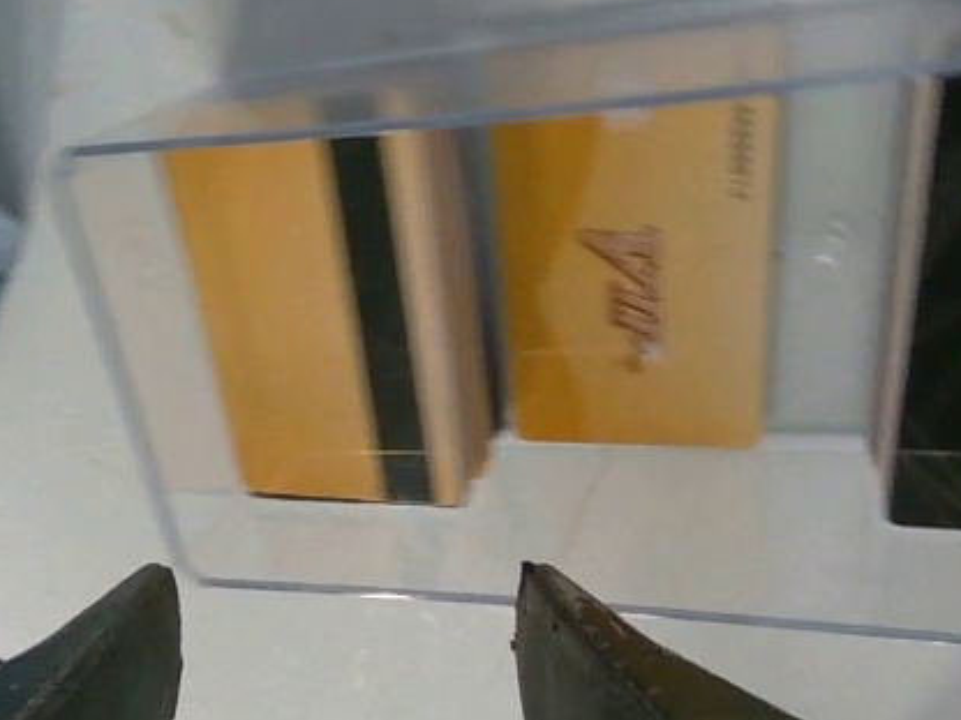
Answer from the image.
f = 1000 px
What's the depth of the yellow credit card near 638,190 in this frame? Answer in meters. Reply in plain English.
It's roughly 0.20 m from the lens.
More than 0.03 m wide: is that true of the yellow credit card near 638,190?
yes
